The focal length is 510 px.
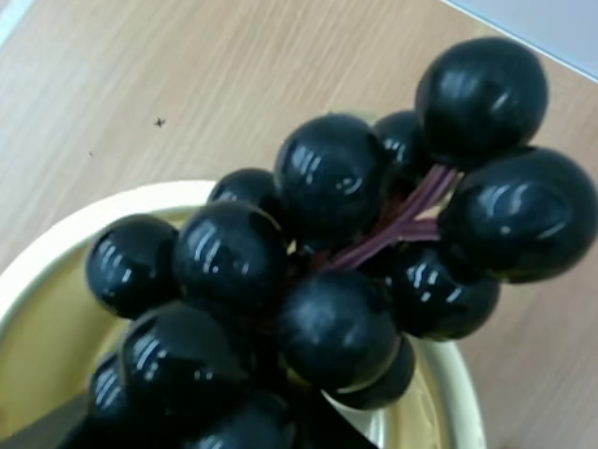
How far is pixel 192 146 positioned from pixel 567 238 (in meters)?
0.185

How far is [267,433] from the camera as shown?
0.261 feet

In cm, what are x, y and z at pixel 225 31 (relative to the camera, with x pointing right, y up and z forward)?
(-3.6, 9.2, 24.5)

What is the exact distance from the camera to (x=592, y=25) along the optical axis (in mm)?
227

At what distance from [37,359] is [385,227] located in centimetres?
13.4

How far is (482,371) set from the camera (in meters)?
0.207

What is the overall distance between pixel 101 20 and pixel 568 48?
0.710 feet

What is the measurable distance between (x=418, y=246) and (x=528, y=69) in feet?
0.110

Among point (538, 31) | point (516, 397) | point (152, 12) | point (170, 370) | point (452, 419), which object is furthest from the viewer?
point (152, 12)

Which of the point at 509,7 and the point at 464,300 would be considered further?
the point at 509,7

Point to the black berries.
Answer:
(340, 260)

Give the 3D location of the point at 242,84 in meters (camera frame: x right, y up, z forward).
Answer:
(-0.027, 0.065, 0.239)

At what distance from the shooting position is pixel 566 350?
20.6 centimetres

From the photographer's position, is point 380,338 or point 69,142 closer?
point 380,338

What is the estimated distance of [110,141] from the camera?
0.787ft

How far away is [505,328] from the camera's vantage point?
0.686 ft

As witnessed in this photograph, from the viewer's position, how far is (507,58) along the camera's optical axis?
0.277 ft

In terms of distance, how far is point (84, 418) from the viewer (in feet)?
0.286
